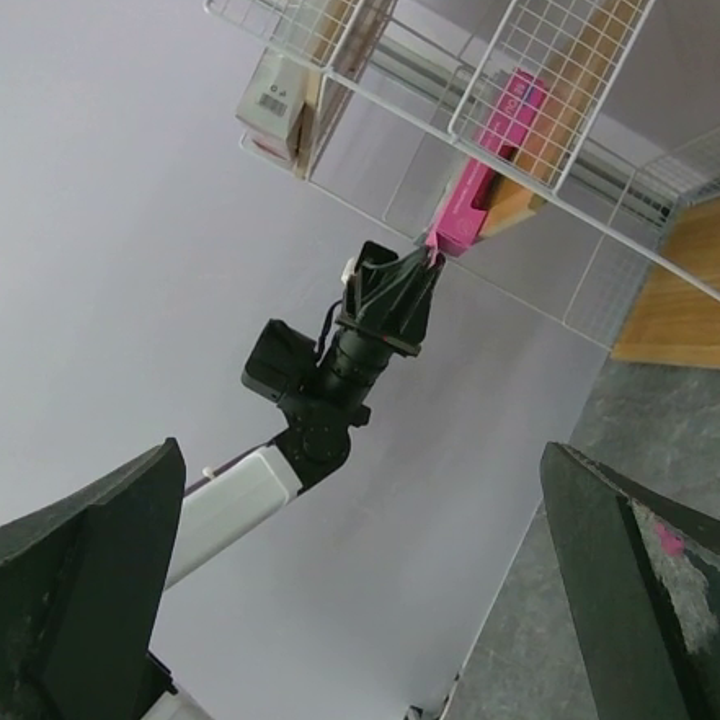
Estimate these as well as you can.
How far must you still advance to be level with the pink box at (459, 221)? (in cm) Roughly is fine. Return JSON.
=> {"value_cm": 35}
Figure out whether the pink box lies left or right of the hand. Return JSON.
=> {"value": "right"}
